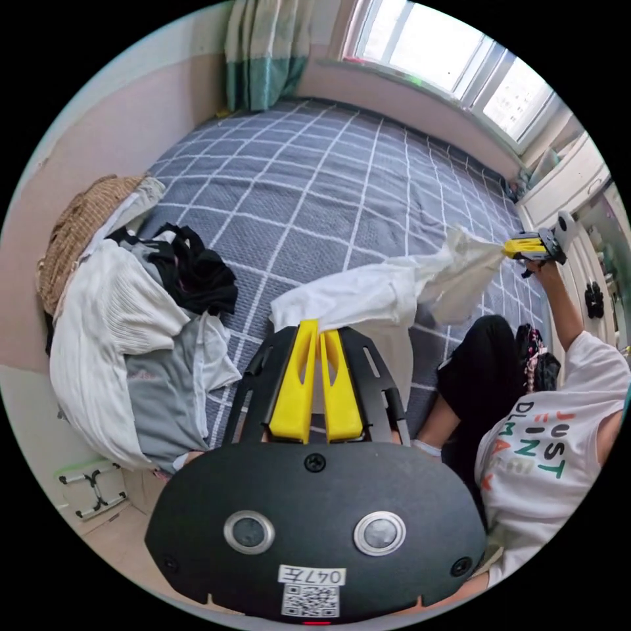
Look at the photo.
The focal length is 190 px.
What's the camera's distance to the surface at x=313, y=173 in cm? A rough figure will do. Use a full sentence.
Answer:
From where the picture was taken, the surface at x=313, y=173 is about 57 cm away.
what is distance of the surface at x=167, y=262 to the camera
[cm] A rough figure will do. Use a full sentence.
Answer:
From the viewpoint of this photo, the surface at x=167, y=262 is 34 cm away.
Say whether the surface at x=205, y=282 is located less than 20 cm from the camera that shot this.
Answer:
no
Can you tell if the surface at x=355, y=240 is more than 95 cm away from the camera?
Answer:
no
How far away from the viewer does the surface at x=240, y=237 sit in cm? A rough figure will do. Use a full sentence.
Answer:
The surface at x=240, y=237 is at a depth of 47 cm.
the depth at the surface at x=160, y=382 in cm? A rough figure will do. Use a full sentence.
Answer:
The surface at x=160, y=382 has a depth from the camera of 29 cm.
